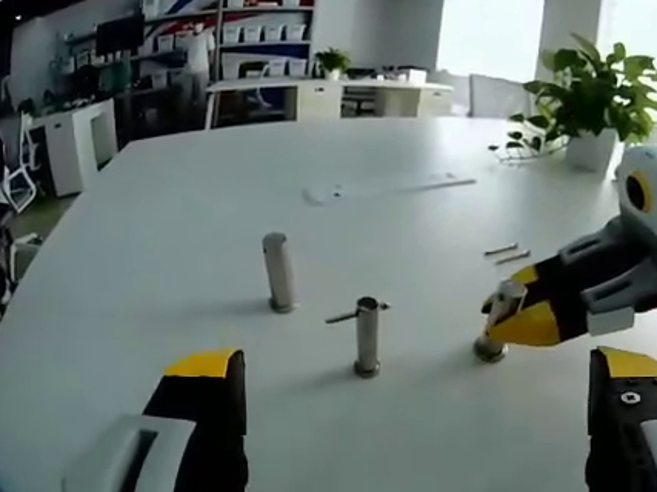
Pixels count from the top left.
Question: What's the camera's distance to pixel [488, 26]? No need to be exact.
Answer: 9 ft

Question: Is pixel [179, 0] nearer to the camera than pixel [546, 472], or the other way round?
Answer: Pixel [546, 472]

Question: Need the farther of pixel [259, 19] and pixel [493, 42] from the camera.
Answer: Pixel [259, 19]

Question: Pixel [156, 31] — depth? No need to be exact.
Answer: 13 ft

